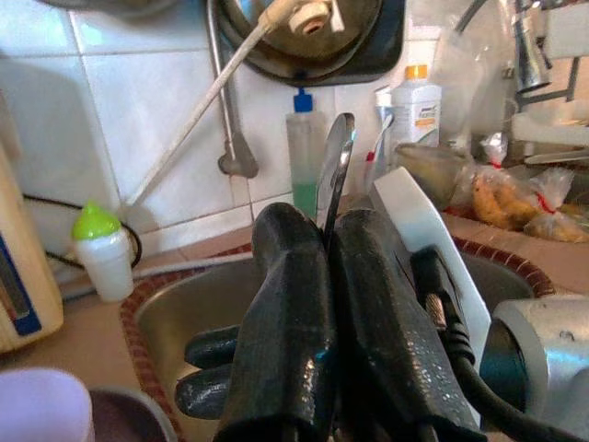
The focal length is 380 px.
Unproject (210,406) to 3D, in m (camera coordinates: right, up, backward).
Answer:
(-0.023, -0.049, -0.098)

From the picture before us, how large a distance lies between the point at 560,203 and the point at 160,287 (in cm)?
53.9

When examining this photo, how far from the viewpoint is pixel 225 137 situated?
0.566 metres

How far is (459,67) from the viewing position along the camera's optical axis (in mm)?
715

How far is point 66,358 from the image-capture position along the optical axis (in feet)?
1.129

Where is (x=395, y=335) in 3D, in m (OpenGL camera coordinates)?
(0.016, -0.018, -0.058)

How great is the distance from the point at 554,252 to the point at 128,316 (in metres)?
0.512

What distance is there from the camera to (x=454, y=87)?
72.1 cm

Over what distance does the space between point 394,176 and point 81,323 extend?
390 millimetres

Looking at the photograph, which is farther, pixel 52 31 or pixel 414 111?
pixel 414 111

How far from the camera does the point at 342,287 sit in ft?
0.227

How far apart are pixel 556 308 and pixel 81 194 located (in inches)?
19.96

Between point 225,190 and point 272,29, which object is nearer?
point 272,29

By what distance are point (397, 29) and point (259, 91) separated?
10.49 inches

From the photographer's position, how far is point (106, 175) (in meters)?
0.486

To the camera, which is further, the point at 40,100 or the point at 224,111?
the point at 224,111

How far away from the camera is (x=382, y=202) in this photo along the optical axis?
0.134m

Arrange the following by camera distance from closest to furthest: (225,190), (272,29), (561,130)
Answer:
(272,29), (225,190), (561,130)

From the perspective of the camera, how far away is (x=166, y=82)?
50.2cm

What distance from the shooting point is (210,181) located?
0.569 m

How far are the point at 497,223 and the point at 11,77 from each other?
0.656 m

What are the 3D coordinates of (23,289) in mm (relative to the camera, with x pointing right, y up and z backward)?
(-240, -59, -323)

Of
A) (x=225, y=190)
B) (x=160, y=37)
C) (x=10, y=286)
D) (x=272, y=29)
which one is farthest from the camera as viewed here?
(x=225, y=190)
